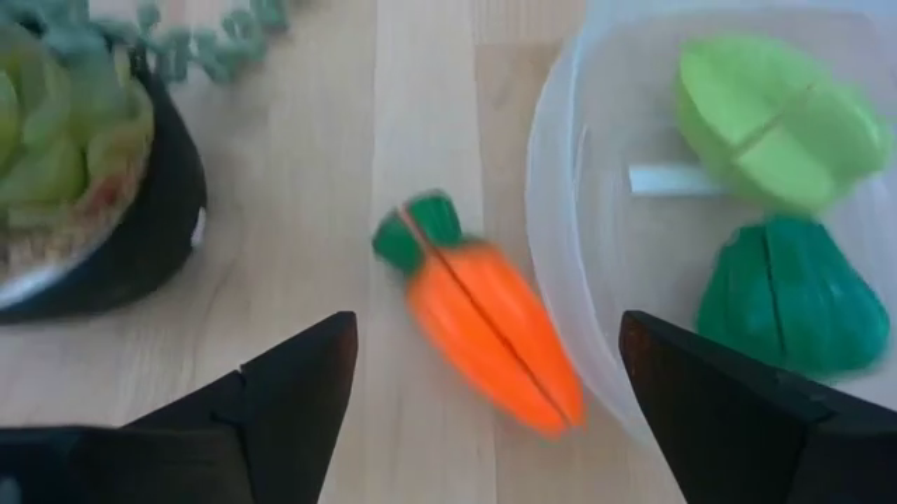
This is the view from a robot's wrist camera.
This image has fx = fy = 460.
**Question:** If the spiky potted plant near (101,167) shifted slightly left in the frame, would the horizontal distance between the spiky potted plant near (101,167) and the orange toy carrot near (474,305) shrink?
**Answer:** no

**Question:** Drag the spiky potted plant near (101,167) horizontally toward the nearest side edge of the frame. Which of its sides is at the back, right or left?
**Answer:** right

